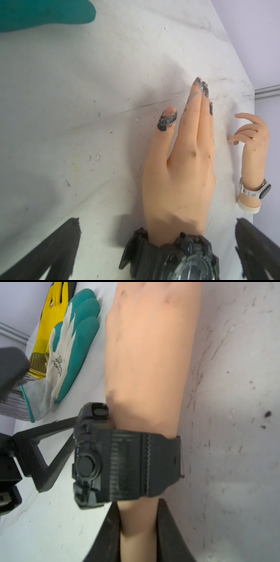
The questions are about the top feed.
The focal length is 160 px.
**in the cam frame, jaws up or down toward the watch at (180, 259)**
Shift down, then it points at the watch at (180, 259).

**Please say if the watch at (180, 259) is on the left or right of the tool.**
Easy: right.

